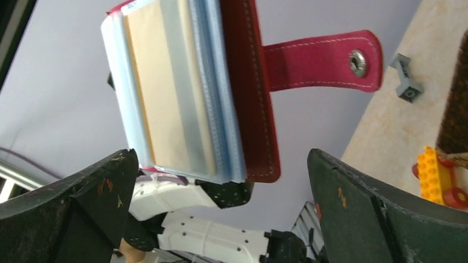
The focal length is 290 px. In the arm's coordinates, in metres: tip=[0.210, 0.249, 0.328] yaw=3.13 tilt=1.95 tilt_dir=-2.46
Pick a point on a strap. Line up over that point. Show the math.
Strap: at (308, 61)
Spot straight below the gripper: (219, 154)
Error right in the picture ≈ 0.052 m
Error up in the picture ≈ -0.032 m, ignoring height (the point only appears above the landing spot because of the viewpoint)
Picture right, in the arm's axes = (cos(yaw), sin(yaw)) = (cos(3.13), sin(3.13)) = (-1.000, 0.012)
Picture up, in the arm's axes = (-sin(yaw), cos(yaw)) = (-0.012, -1.000)
Move = error right × picture right + error up × picture up = 0.052 × (-1.000, 0.012) + (-0.032) × (-0.012, -1.000) = (-0.052, 0.033) m
Target = tip + move = (0.210, 0.249) + (-0.052, 0.033) = (0.158, 0.282) m
Length of the move = √((-0.052)² + 0.033²) = 0.062 m
Lined up already (within 0.02 m)? 0.062 ≥ 0.02, so no
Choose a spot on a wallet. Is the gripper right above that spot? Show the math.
Wallet: at (214, 146)
Spot straight below the gripper: (219, 154)
Error right in the picture ≈ 0.003 m
Error up in the picture ≈ -0.016 m, ignoring height (the point only appears above the landing spot because of the viewpoint)
Picture right, in the arm's axes = (cos(yaw), sin(yaw)) = (cos(3.13), sin(3.13)) = (-1.000, 0.012)
Picture up, in the arm's axes = (-sin(yaw), cos(yaw)) = (-0.012, -1.000)
Move = error right × picture right + error up × picture up = 0.003 × (-1.000, 0.012) + (-0.016) × (-0.012, -1.000) = (-0.003, 0.016) m
Target = tip + move = (0.210, 0.249) + (-0.003, 0.016) = (0.207, 0.265) m
Length of the move = √((-0.003)² + 0.016²) = 0.016 m
Lined up (within 0.02 m)? 0.016 < 0.02, so yes
